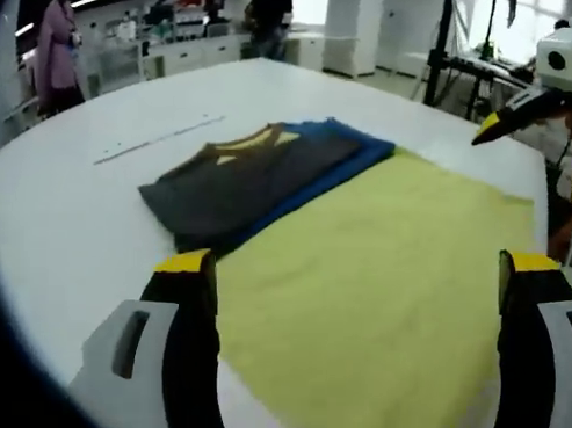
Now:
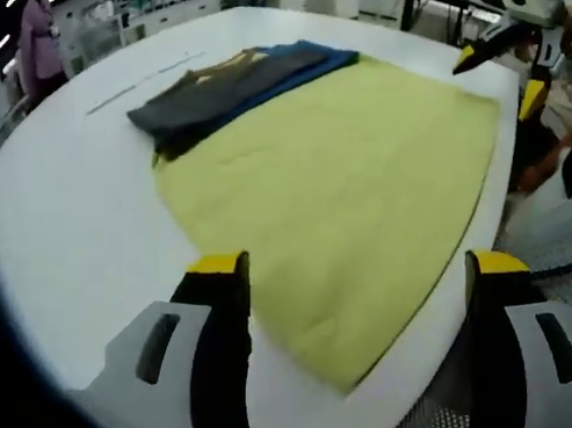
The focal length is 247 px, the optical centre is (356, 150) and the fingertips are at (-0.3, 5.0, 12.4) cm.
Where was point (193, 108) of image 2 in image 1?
[215, 209]
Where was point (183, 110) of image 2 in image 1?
[205, 211]
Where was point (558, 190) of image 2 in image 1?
out of view
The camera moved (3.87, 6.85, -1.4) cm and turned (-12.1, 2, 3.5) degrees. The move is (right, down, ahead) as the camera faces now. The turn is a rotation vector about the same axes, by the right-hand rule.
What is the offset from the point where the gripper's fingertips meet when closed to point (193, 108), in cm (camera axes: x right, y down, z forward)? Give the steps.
In image 1: (215, 209)
Lens distortion: too large to triangulate
Depth ≈ 24.2 cm
Right of the camera ≈ -19.2 cm
Down from the camera ≈ -4.9 cm
Offset = (right, down, depth) - fingertips = (-19.2, -4.9, 24.2) - (-0.3, 5.0, 12.4) = (-18.9, -9.9, 11.8) cm
Between the fingers? no
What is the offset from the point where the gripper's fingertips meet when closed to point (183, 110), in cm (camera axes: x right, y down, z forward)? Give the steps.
In image 1: (205, 211)
Lens distortion: too large to triangulate
Depth ≈ 23.7 cm
Right of the camera ≈ -20.3 cm
Down from the camera ≈ -4.6 cm
Offset = (right, down, depth) - fingertips = (-20.3, -4.6, 23.7) - (-0.3, 5.0, 12.4) = (-20.0, -9.6, 11.3) cm
Between the fingers? no
